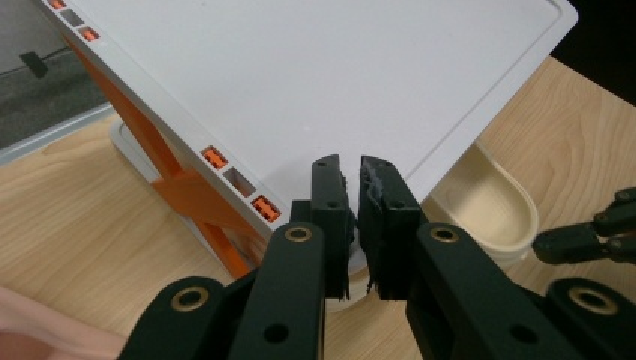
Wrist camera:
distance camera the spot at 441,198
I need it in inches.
9.0

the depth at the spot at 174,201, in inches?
9.0

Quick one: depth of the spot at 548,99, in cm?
42.9

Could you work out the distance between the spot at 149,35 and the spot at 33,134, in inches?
47.9

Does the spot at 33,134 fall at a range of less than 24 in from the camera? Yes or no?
no

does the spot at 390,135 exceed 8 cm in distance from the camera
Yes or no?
yes

